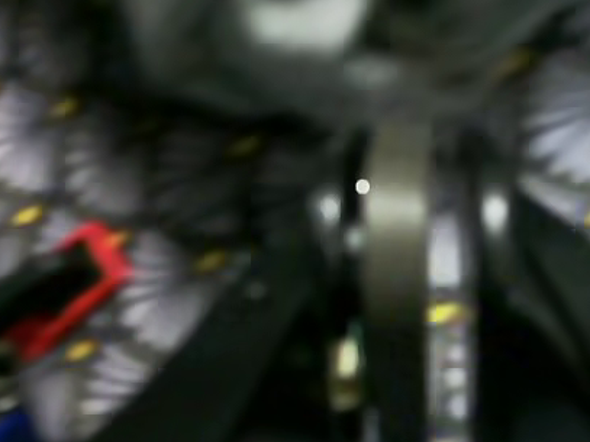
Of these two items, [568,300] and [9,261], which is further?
[9,261]

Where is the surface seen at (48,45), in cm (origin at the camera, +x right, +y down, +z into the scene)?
(-6.0, -4.4, 21.6)

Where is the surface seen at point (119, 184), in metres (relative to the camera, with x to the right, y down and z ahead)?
(-0.040, -0.008, 0.199)

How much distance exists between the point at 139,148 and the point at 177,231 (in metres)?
0.023

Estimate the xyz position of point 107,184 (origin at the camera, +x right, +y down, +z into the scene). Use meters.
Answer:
(-0.043, -0.008, 0.201)

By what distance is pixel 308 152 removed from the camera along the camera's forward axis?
0.180 meters

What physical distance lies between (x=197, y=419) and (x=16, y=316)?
0.441 ft

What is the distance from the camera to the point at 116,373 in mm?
190

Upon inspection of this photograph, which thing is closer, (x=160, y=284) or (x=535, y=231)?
(x=535, y=231)

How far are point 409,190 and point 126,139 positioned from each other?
0.396ft

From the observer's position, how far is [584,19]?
157 mm

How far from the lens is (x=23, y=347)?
19.9cm

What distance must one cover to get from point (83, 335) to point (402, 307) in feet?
0.400

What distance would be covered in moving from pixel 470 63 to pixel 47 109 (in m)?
0.112

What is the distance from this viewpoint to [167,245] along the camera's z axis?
191 mm

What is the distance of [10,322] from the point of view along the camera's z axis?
194 millimetres

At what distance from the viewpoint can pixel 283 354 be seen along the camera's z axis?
0.080 m

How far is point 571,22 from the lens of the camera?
158mm

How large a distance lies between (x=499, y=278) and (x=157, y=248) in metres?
0.119

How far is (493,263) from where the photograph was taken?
8.7 centimetres
